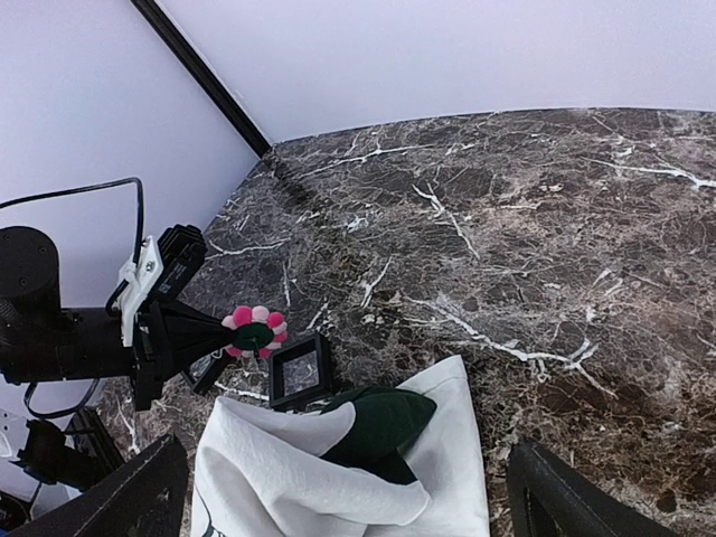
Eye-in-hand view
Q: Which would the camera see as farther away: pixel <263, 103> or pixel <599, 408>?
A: pixel <263, 103>
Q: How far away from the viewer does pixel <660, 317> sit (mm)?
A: 243 millimeters
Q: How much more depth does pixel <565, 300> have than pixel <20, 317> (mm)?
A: 136 millimeters
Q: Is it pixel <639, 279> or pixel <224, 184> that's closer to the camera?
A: pixel <639, 279>
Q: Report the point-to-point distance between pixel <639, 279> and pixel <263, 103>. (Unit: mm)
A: 772 millimeters
